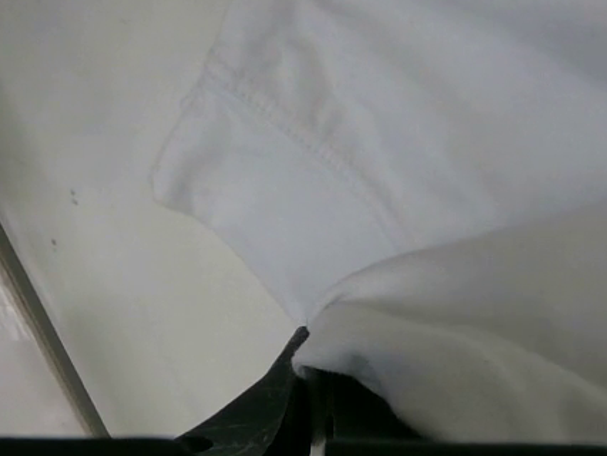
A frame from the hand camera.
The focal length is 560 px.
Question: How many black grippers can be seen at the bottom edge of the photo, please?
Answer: There is one black gripper at the bottom edge.

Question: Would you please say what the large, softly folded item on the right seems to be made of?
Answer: It seems to be made of fabric.

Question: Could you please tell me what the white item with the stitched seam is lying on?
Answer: It is lying on a pale, off-white flat surface.

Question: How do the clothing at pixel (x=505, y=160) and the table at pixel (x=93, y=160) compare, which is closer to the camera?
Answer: the clothing

